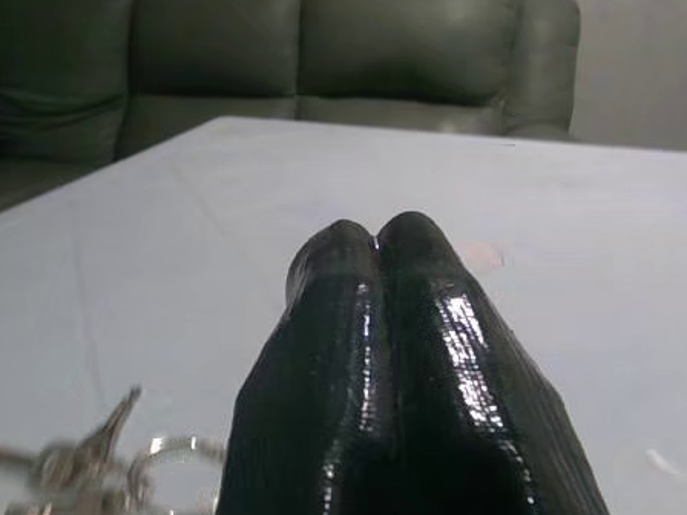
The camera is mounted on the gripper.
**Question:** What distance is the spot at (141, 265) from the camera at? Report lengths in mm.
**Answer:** Depth: 427 mm.

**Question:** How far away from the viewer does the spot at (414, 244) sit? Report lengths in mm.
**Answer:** 89 mm or so.

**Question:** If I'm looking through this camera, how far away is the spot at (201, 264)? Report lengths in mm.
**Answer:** Maybe 434 mm.

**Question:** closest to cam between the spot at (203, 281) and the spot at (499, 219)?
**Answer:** Going with the spot at (203, 281).

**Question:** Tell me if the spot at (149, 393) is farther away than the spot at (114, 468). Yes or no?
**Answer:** Yes

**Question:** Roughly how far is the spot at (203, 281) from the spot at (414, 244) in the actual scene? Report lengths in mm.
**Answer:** I'd say 336 mm.

